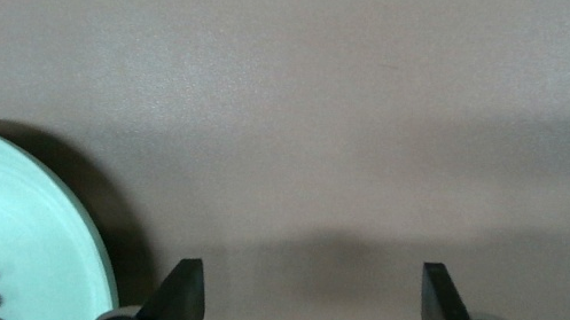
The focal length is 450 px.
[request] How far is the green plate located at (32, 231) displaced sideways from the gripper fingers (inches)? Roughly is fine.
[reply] 6 inches left
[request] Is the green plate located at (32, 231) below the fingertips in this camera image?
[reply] No
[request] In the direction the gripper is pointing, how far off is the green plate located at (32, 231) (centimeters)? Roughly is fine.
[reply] About 6 centimeters
